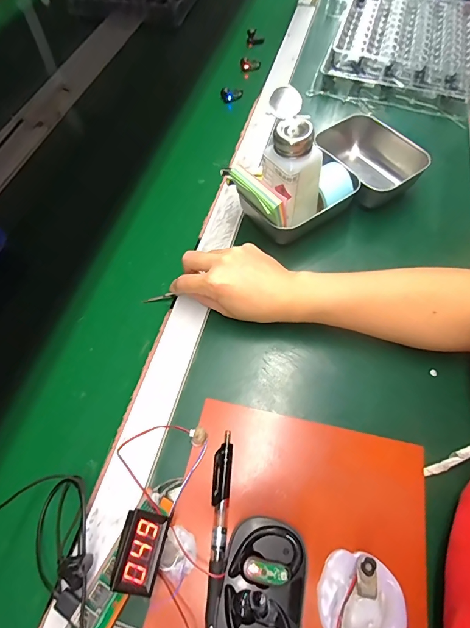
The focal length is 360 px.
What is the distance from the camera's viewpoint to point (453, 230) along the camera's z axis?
1.524 feet

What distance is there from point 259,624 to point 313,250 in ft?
1.218

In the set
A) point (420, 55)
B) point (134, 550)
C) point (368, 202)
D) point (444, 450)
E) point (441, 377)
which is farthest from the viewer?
point (420, 55)

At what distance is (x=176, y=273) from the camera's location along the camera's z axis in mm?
440

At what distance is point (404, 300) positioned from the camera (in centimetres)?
34.3

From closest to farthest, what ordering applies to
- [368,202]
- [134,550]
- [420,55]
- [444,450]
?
1. [134,550]
2. [444,450]
3. [368,202]
4. [420,55]

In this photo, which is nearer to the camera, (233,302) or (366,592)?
(366,592)

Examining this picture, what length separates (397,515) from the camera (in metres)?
0.301

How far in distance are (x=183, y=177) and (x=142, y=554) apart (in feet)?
1.513

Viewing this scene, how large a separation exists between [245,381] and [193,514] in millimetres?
128

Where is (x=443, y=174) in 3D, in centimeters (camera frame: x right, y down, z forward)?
(29.2, -19.6, 50.4)

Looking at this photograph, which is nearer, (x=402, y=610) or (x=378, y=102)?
(x=402, y=610)

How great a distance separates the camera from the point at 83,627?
261 millimetres

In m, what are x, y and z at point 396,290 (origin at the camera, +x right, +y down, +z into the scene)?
(0.154, -0.022, 0.345)

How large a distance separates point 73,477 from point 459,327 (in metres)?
0.375

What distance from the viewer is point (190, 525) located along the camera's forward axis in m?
0.295

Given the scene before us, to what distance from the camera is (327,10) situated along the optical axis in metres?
0.754

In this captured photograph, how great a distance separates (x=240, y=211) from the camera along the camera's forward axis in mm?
481

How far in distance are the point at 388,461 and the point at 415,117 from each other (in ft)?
1.792

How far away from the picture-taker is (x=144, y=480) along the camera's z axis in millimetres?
317

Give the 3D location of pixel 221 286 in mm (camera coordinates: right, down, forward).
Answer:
(-13, -27, 354)

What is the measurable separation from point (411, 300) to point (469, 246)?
18.4 cm

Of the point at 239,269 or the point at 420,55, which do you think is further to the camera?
the point at 420,55
